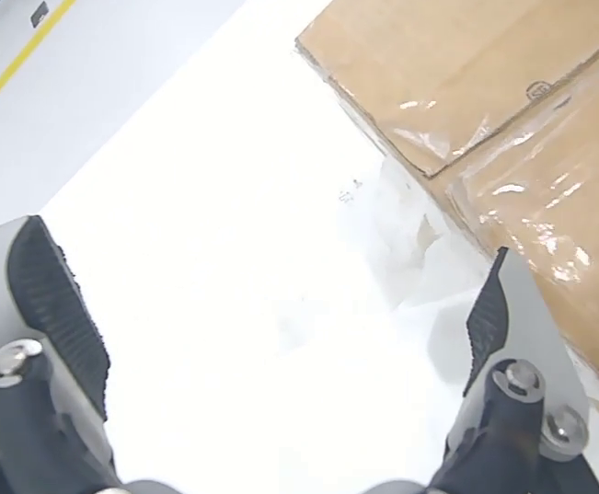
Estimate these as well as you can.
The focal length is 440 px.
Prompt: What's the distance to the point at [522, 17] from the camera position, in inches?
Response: 7.3 inches

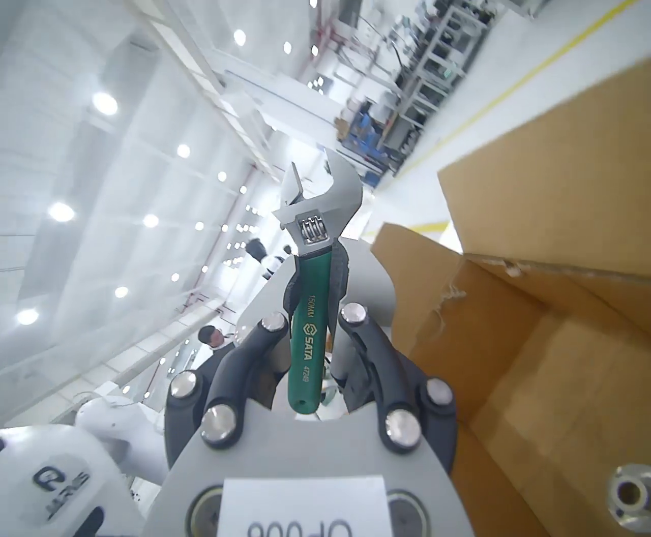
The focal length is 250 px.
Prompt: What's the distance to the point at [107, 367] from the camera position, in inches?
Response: 213.9 inches

